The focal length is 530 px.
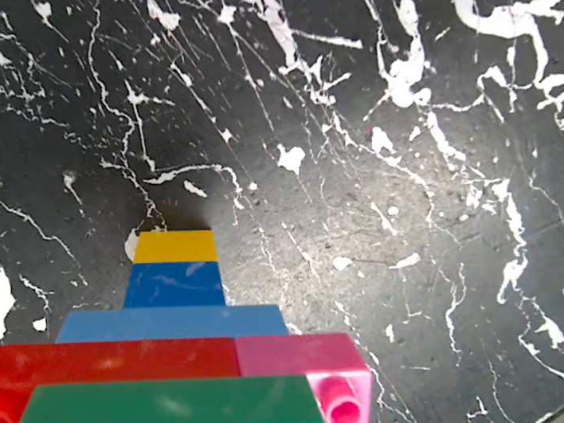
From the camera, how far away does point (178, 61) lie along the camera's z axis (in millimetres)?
213

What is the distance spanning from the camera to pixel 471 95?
23.9cm

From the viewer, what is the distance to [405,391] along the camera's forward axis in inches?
10.58

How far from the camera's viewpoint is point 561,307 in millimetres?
274

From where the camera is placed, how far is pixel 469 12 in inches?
9.08

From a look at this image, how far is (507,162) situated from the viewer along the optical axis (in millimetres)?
250

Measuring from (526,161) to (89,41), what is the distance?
7.63 inches

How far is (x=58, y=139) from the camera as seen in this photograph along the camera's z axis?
0.692ft

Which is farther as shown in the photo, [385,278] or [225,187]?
[385,278]

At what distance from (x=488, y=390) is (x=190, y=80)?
0.203 meters

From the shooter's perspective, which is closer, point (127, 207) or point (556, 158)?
point (127, 207)

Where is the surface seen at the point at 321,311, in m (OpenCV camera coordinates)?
(0.017, 0.044, 0.250)

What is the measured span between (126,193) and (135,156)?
0.050 feet

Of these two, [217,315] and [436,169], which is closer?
[217,315]

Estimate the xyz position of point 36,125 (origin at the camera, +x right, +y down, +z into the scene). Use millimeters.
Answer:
(-101, -33, 208)

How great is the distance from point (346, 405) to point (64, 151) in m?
0.152

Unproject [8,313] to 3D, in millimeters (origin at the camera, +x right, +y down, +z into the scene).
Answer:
(-122, 42, 223)

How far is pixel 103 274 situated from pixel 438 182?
0.503 feet

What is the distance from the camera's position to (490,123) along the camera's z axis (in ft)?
0.800

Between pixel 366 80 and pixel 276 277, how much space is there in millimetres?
89

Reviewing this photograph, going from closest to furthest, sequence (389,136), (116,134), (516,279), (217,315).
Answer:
(217,315) → (116,134) → (389,136) → (516,279)

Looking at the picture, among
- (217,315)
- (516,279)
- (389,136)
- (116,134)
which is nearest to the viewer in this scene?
(217,315)

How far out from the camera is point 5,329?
22.4cm
